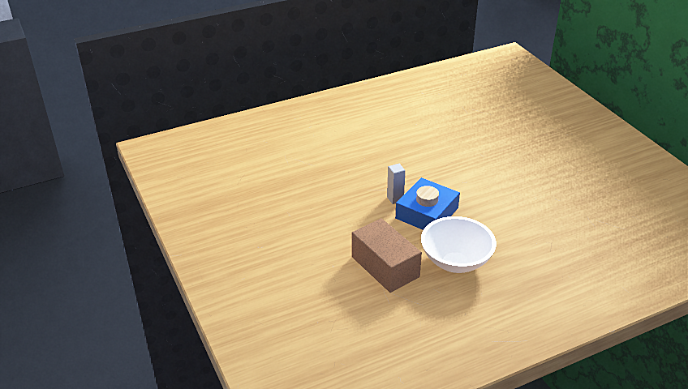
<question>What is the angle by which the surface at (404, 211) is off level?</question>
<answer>90 deg.</answer>
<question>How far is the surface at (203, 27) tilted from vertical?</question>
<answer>0 deg.</answer>
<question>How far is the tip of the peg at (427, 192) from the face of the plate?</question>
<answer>1.2 centimeters.</answer>
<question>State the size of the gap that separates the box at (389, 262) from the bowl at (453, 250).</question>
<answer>0.9 centimeters.</answer>
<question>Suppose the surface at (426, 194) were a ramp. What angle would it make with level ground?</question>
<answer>1 deg.</answer>
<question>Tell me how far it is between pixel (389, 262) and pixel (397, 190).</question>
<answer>17.1 centimeters.</answer>
